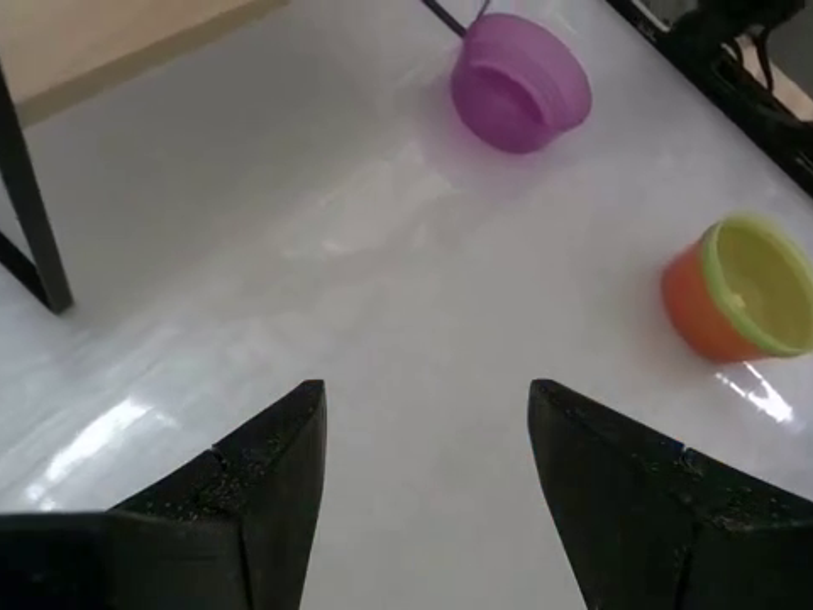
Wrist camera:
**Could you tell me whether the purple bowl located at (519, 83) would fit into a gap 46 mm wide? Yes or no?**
no

